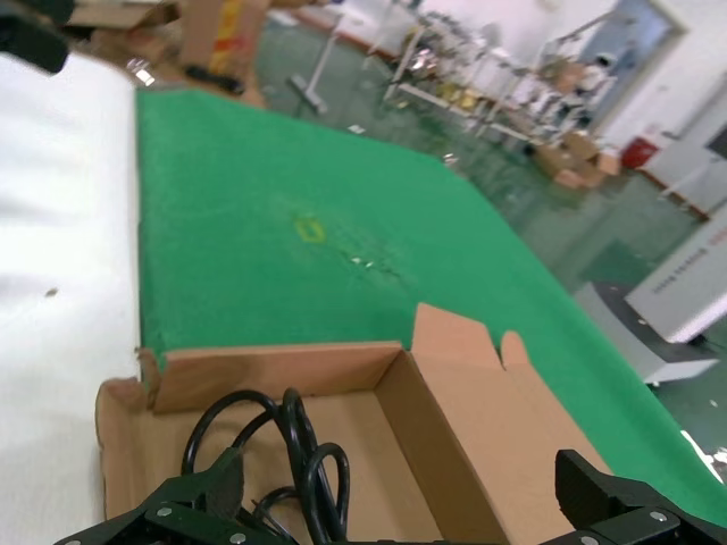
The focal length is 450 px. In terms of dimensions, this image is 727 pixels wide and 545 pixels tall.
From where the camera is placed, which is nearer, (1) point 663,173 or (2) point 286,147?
(2) point 286,147

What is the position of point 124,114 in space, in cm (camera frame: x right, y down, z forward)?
(-28.8, -19.3, 52.6)

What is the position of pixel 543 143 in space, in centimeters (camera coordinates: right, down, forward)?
(192.5, -142.8, 480.1)

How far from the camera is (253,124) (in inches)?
25.23

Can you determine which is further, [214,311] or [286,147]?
[286,147]

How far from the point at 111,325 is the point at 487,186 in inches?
136.85

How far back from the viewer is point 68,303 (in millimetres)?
312

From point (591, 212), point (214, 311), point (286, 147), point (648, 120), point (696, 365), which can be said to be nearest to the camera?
point (214, 311)

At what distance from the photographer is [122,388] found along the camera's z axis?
23.9 centimetres

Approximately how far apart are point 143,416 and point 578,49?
6.09 m

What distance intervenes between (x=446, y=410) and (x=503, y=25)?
5.31 m

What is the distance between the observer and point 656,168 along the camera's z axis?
19.129 ft

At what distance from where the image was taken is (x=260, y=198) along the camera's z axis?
509mm

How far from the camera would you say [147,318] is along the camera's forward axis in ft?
1.06

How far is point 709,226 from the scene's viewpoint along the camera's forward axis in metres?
1.88

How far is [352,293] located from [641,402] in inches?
15.29

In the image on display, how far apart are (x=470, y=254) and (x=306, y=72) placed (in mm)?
3541

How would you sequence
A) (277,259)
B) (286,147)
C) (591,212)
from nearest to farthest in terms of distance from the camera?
(277,259)
(286,147)
(591,212)

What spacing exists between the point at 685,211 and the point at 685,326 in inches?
178.12

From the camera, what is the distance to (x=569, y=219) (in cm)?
372.3

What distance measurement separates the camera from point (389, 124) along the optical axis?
3607 millimetres

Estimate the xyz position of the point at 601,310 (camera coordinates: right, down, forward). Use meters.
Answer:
(1.084, 0.163, 2.037)

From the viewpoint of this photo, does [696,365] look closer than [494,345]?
No
